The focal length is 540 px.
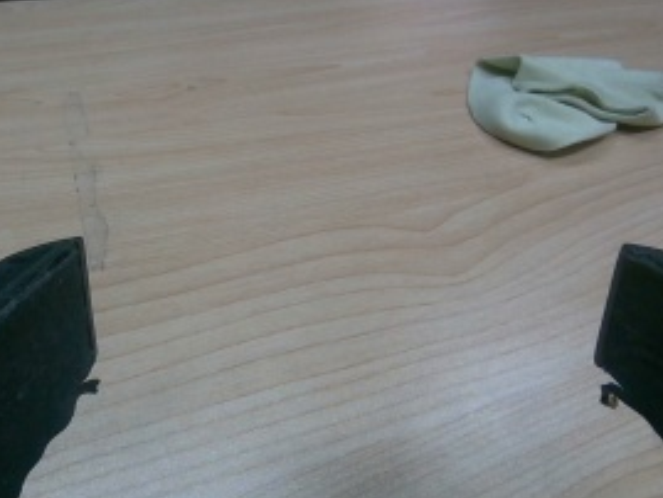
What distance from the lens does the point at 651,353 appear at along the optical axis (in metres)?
0.083

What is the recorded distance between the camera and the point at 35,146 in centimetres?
24.1

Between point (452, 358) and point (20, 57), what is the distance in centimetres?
32.3

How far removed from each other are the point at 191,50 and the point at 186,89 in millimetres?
63

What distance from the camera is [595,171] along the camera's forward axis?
0.829ft

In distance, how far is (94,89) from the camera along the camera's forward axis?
0.291 metres

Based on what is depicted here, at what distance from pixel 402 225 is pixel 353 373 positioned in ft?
0.247

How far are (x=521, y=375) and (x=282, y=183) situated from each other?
12.2cm

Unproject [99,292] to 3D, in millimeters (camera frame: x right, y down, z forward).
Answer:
(-77, 14, 172)

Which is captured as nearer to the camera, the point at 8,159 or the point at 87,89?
the point at 8,159

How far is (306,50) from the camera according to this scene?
35.4cm

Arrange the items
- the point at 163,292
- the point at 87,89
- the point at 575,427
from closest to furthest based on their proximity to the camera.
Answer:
the point at 575,427
the point at 163,292
the point at 87,89

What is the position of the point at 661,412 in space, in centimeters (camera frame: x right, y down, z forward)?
(4.8, 2.4, 8.2)

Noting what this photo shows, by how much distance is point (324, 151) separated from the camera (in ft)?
0.826

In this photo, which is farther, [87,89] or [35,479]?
[87,89]

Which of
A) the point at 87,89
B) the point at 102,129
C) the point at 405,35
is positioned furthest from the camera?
the point at 405,35

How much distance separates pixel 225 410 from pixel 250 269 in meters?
0.056

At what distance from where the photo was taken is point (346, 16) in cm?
41.7

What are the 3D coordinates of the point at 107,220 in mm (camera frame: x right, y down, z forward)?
(-87, -11, 201)

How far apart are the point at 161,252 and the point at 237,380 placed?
0.064 m

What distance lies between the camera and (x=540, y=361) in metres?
0.164

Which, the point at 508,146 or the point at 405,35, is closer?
the point at 508,146

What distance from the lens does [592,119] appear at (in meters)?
0.280
